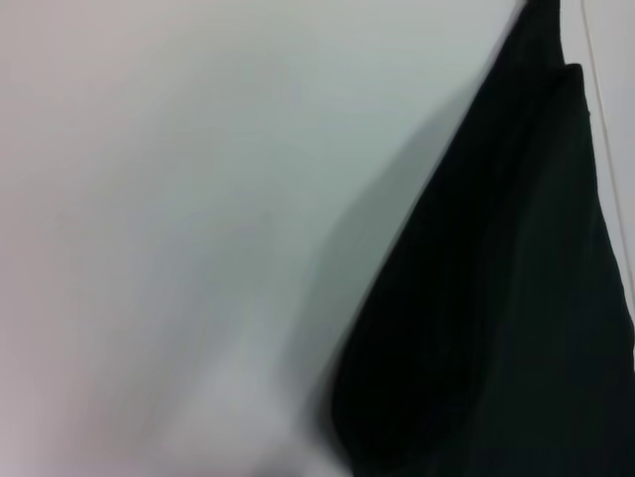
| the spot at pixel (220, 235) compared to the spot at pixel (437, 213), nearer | the spot at pixel (220, 235) |
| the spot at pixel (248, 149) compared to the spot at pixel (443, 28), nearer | the spot at pixel (248, 149) |
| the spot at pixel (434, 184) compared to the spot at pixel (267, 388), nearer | the spot at pixel (267, 388) |
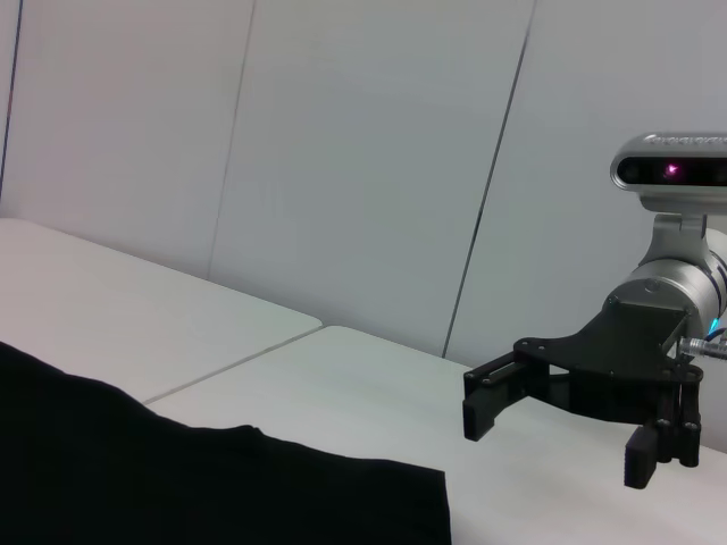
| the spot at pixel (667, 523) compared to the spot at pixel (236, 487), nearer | the spot at pixel (236, 487) |
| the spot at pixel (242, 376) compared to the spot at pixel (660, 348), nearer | the spot at pixel (660, 348) |
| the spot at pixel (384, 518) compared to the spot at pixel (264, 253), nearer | the spot at pixel (384, 518) |
